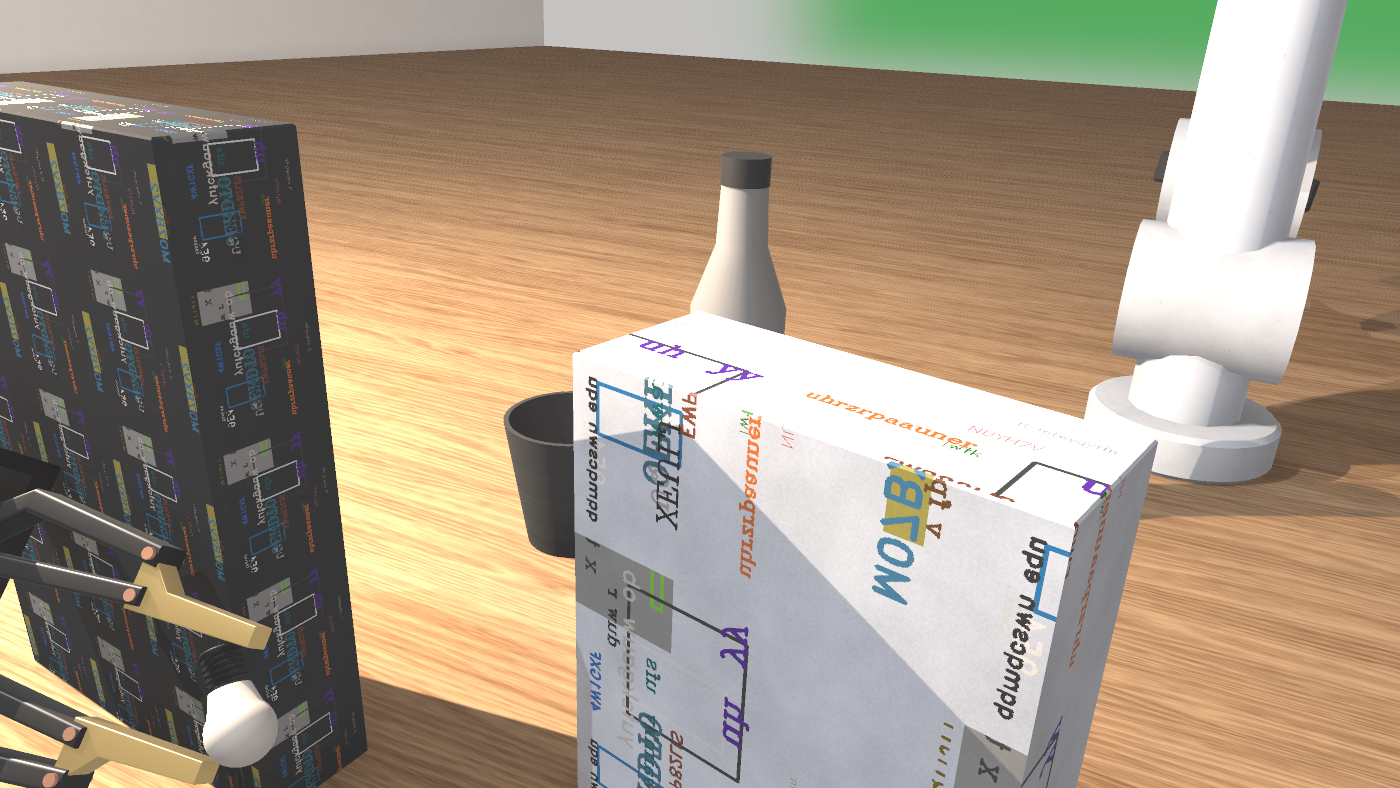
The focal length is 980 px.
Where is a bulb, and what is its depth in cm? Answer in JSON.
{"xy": [234, 710], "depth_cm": 32.1}
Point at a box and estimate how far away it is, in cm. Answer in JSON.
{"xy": [177, 410], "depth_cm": 33.7}
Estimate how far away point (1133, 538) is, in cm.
29.7
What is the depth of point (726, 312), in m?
0.59
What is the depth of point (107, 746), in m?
0.33
